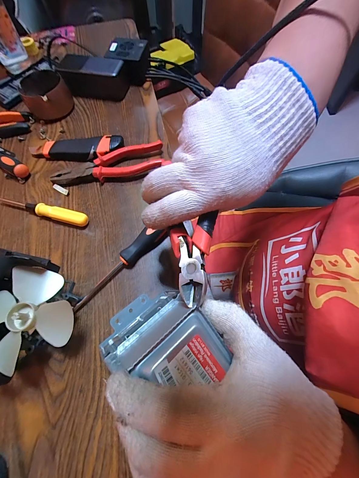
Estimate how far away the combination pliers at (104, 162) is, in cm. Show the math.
Opposite edges: (49, 179), (162, 151)
Actual size parallel to the image plane: about 20.3 cm
Size in the image = sqrt((162 - 49)^2 + (179 - 151)^2) = 116 px
Focal length: about 210 px
Depth = focal length * actual size / size in the image = 210 * 20.3 / 116 = 36.8 cm
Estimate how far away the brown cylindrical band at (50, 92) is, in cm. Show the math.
Opposite edges: (32, 72), (60, 119)
Actual size parallel to the image plane: about 11.3 cm
Size in the image = sqrt((60 - 32)^2 + (119 - 72)^2) = 55 px
Depth = focal length * actual size / size in the image = 210 * 11.3 / 55 = 43.1 cm
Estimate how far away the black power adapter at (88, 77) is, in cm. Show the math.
Opposite edges: (55, 70), (128, 79)
Actual size parallel to the image plane: about 15.5 cm
Size in the image = sqrt((128 - 55)^2 + (79 - 70)^2) = 74 px
Depth = focal length * actual size / size in the image = 210 * 15.5 / 74 = 44.0 cm
